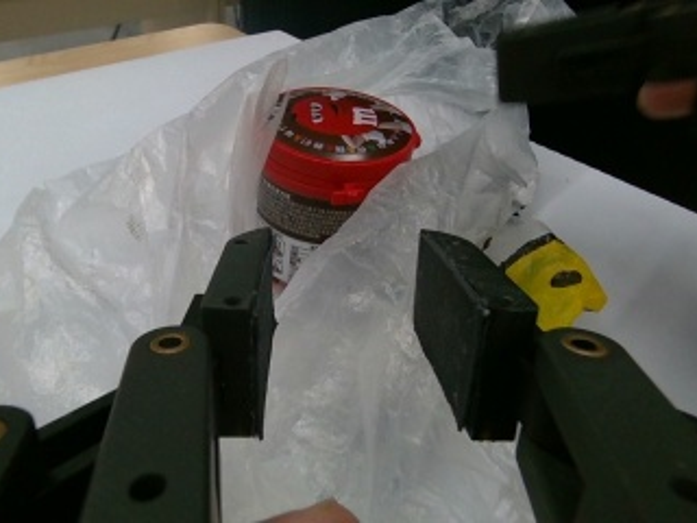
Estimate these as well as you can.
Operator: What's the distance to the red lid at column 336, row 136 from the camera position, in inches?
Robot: 6.9 in
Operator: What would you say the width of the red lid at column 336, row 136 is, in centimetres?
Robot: 4.9 cm
